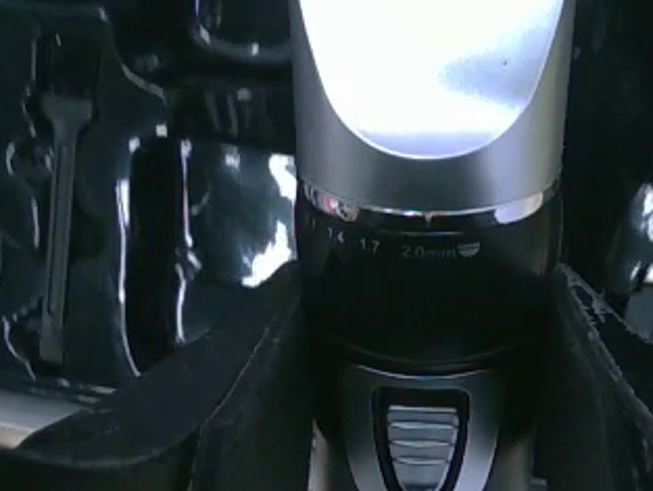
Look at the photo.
Input: Guess how far the spot at <288, 320> is from the lens. A rough figure will do. Tell me briefly.
Output: Depth: 4 inches.
Input: I'd like the distance from the camera to the spot at <21, 398>. A rough figure will do. Answer in a sentence.
Output: The camera is 9 inches from the spot at <21, 398>.
Input: distance from camera to the spot at <184, 400>? A rough figure will do. Tell me briefly.
Output: About 3 inches from the camera.
Input: So is the spot at <566, 78> further from the camera than 9.6 inches, would you say? (yes/no)
Output: no
Input: What's the camera depth reading for the spot at <585, 433>? A rough figure will do. Answer in a sentence.
Output: It's 3 inches away.
